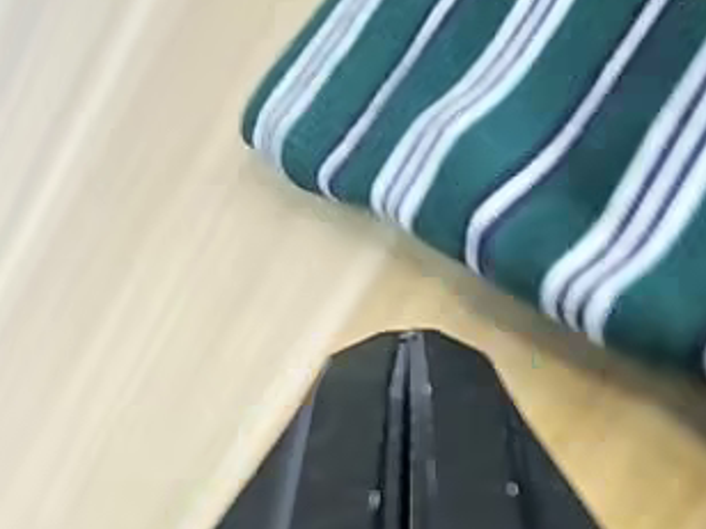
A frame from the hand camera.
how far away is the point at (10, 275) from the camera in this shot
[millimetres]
252 mm
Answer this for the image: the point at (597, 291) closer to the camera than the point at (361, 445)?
No
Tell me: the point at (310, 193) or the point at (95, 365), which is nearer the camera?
The point at (310, 193)
